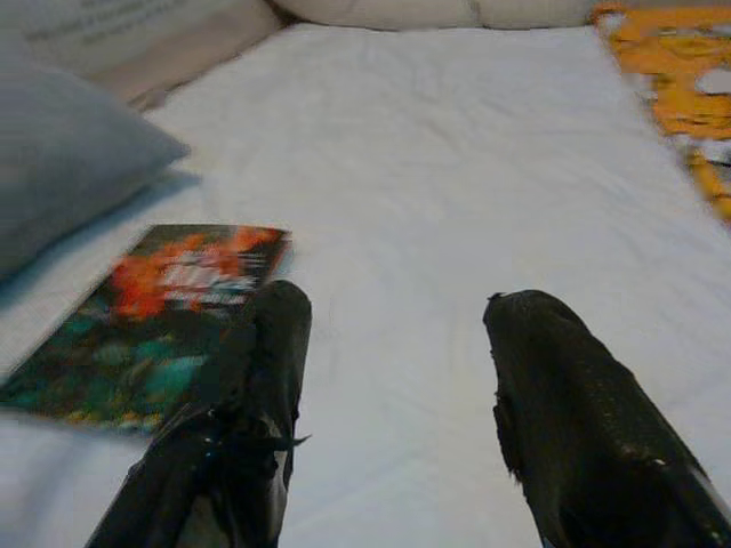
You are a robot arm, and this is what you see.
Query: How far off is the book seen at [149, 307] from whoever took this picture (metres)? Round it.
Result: approximately 0.35 metres
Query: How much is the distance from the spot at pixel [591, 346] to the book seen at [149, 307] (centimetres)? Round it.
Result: approximately 34 centimetres
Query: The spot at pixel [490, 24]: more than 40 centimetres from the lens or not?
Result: yes
